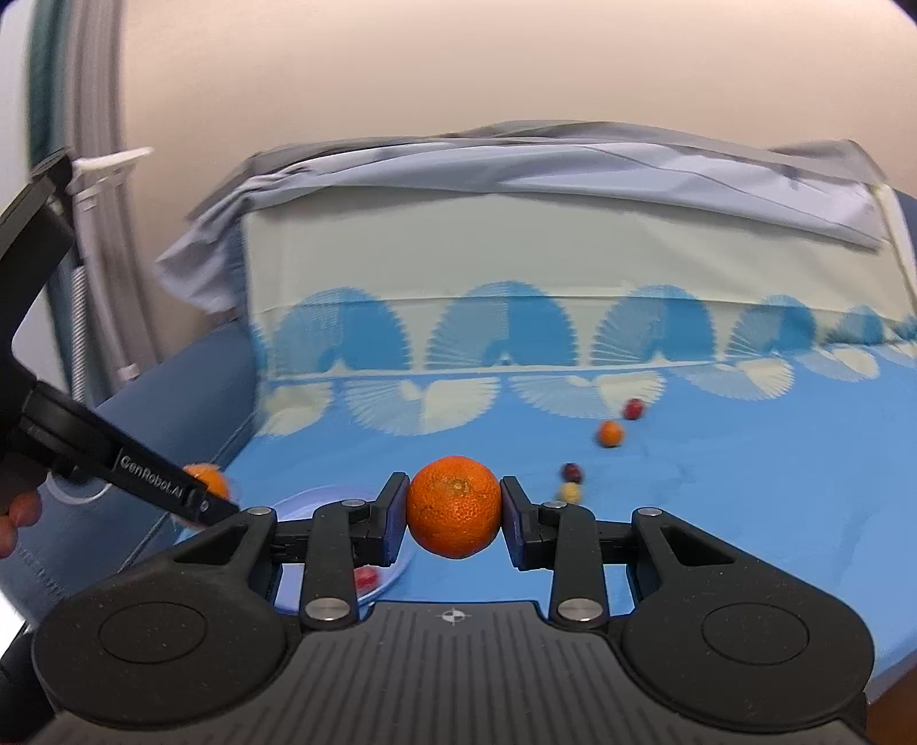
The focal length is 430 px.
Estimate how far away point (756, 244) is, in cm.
68.6
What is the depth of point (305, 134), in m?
0.81
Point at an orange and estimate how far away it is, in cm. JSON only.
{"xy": [453, 497], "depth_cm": 12.4}
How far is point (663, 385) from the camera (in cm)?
68.8
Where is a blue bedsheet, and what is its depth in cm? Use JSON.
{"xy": [803, 477], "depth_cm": 41.9}
